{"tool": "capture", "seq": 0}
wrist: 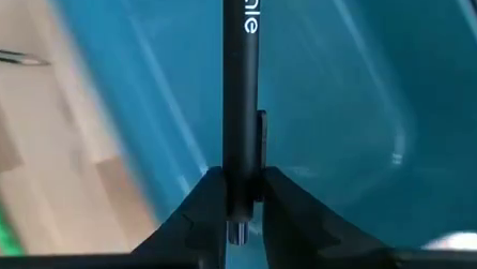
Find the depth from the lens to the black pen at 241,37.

Looks like 96 millimetres.

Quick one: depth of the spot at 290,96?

It's 253 millimetres away.

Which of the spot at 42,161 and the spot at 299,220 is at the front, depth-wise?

The spot at 299,220, it seems.

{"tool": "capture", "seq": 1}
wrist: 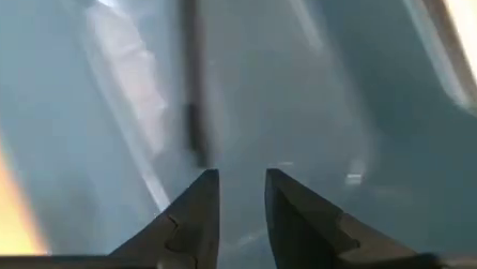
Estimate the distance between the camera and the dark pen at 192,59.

It's 236 millimetres away.

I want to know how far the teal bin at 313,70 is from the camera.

The depth is 247 millimetres.

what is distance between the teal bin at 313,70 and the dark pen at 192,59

I get 86 millimetres.

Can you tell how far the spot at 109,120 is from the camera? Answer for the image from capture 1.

The spot at 109,120 sits about 229 millimetres away.

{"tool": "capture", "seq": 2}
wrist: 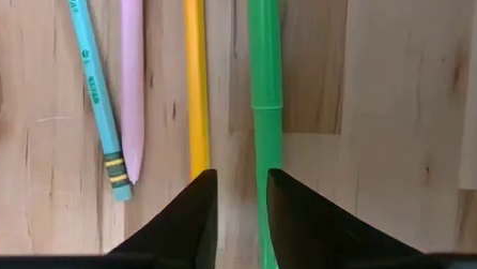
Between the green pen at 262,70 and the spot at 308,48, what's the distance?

Roughly 21 millimetres.

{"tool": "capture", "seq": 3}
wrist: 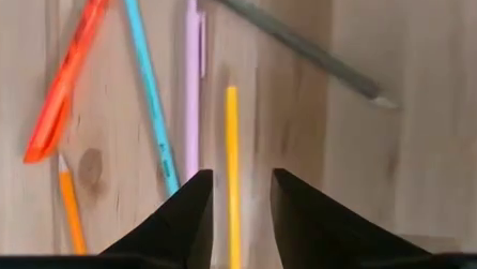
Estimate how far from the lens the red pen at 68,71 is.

It's 216 millimetres away.

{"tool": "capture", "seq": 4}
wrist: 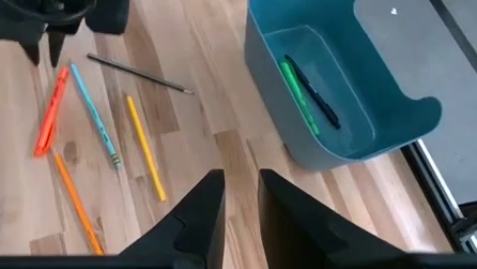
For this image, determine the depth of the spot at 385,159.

The camera is 551 millimetres from the spot at 385,159.

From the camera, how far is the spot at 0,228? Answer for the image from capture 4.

That's 410 millimetres.

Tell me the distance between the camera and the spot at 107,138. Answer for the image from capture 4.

It's about 474 millimetres away.

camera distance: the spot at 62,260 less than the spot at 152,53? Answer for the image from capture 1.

yes

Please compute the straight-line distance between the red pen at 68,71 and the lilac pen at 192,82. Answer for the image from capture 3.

The distance is about 81 millimetres.

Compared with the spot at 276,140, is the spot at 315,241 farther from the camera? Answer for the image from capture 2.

no

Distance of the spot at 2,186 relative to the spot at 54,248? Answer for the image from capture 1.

About 53 millimetres, straight-line.

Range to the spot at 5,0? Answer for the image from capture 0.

228 millimetres.

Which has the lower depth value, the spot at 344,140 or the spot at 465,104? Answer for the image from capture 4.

The spot at 344,140, I think.

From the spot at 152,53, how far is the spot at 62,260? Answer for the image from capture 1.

I get 214 millimetres.

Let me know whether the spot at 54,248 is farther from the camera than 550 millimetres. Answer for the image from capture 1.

no

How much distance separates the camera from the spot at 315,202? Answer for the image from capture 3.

It's 83 millimetres away.

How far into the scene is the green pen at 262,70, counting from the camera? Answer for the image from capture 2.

131 millimetres from the camera.

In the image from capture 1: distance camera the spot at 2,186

218 millimetres from the camera.

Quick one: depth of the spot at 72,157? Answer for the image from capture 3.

231 millimetres, roughly.

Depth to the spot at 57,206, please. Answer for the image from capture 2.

Maybe 151 millimetres.

